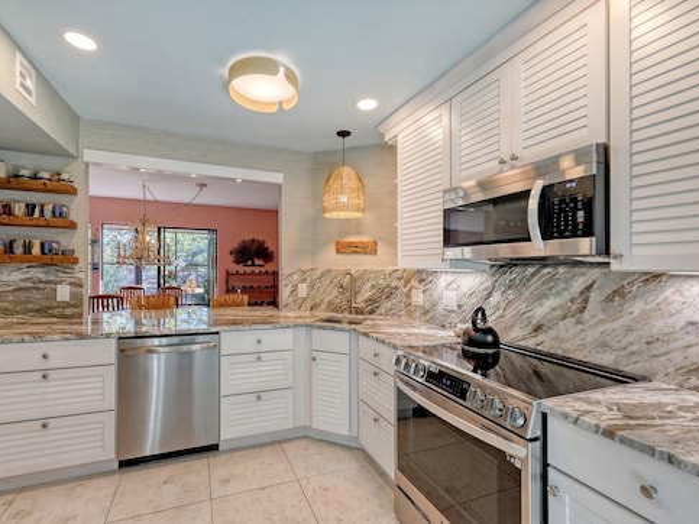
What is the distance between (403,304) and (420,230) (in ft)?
2.74

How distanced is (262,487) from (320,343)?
3.19 feet

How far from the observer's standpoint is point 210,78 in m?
2.27

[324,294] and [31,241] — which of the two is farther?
[324,294]

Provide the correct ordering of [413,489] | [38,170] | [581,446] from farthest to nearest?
[38,170] → [413,489] → [581,446]

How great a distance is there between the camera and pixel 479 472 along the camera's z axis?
4.71 ft

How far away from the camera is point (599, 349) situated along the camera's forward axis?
170 cm

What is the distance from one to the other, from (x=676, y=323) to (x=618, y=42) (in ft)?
3.43

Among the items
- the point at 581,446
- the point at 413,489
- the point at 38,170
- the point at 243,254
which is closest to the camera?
the point at 581,446

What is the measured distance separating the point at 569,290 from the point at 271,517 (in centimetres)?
188

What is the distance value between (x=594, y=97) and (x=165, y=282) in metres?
7.44

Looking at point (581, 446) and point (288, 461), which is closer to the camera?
point (581, 446)

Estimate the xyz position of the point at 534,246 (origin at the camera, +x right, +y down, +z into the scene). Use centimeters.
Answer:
(75, -6, 157)

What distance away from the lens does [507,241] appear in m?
1.75

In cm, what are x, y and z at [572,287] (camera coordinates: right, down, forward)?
(105, 12, 184)

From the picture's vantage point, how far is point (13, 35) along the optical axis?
177cm

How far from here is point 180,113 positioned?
9.06ft

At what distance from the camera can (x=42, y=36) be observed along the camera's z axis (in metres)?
1.79

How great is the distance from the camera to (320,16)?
5.72ft

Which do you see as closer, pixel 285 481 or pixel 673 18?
pixel 673 18

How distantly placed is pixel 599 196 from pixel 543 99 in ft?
1.82

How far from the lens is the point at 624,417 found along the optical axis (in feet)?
3.67

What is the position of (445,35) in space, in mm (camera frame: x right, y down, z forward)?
(476, -1154, 1920)
